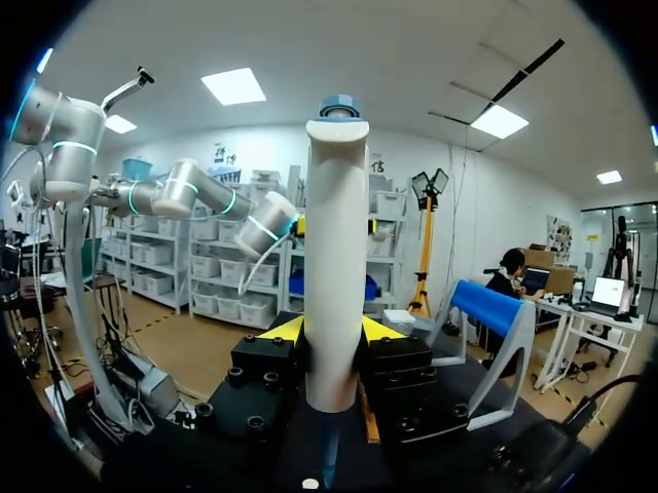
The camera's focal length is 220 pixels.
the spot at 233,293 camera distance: 93 in
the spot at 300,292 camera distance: 81 in
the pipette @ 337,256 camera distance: 3 in
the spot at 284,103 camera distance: 85 in
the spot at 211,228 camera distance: 81 in
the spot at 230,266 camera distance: 83 in
